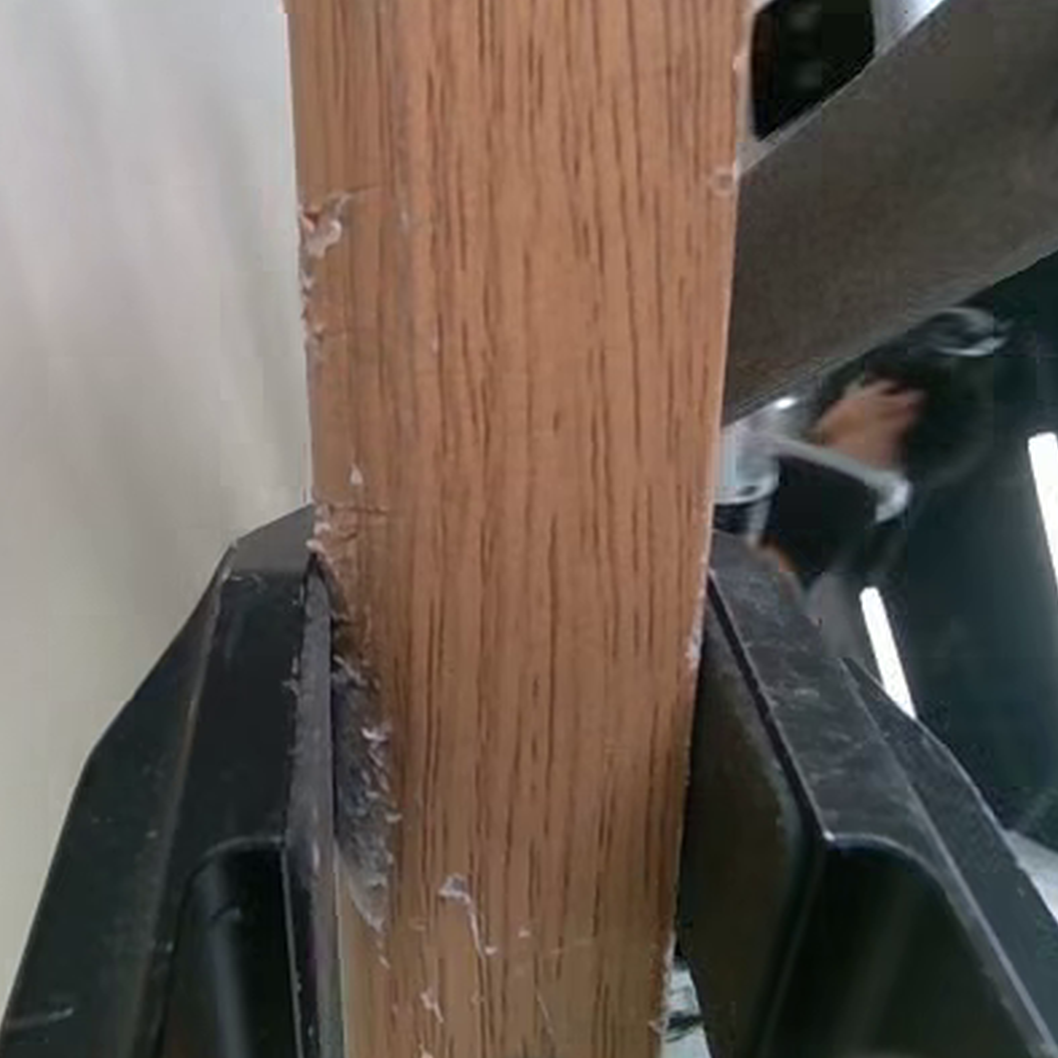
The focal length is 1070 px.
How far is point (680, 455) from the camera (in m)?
0.07
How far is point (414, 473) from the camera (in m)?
0.07
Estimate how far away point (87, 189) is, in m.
0.25
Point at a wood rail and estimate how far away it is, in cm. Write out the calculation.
Pixel: (516, 463)
Edge pixels: (318, 467), (710, 467)
Apparent size = 710 − 318 = 392 px
True size ≈ 2.6 cm
Distance = focal length × true size / apparent size = 1070 × 2.6 / 392 = 7.1 cm
